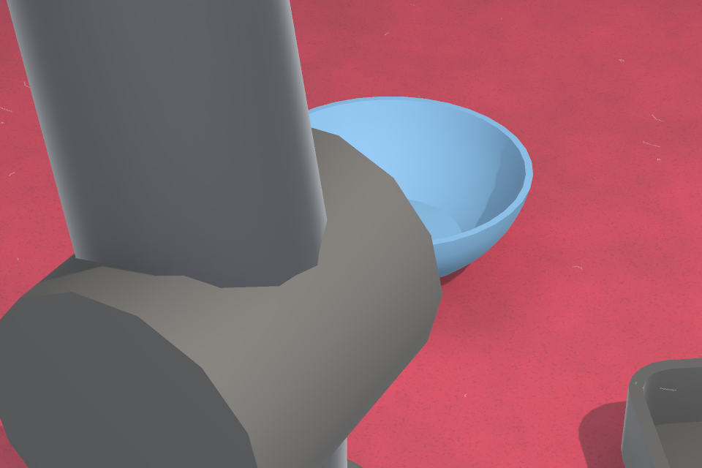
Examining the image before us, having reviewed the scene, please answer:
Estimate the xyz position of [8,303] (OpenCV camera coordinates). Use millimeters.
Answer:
(-140, 28, 633)

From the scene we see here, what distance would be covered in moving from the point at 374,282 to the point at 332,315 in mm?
20

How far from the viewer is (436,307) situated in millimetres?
438

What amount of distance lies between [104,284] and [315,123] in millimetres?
318

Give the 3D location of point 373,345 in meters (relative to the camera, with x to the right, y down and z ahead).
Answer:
(0.006, 0.029, 0.408)

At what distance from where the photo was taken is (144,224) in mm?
367

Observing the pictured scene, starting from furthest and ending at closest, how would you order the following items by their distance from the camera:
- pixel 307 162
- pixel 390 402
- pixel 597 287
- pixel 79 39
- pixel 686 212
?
pixel 686 212, pixel 597 287, pixel 390 402, pixel 307 162, pixel 79 39

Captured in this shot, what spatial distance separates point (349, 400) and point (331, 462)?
0.034 m

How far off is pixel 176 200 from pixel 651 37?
20.00 inches

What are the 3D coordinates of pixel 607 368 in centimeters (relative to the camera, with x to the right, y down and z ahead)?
(9.9, 5.2, 59.5)

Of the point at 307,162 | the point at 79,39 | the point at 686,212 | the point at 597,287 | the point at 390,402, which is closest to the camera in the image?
the point at 79,39

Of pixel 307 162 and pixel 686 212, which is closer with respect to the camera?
pixel 307 162

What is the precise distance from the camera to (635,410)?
531mm

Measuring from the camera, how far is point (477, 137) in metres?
0.676

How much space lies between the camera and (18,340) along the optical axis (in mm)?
390

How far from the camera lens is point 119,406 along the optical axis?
382 mm

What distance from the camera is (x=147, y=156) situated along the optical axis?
1.173 feet

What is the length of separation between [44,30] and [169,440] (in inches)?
4.10

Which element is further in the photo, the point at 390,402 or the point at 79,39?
the point at 390,402

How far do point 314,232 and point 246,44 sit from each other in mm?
59

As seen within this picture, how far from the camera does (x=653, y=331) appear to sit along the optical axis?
614 mm

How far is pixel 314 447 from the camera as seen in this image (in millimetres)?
390

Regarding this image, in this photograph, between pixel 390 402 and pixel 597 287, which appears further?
pixel 597 287
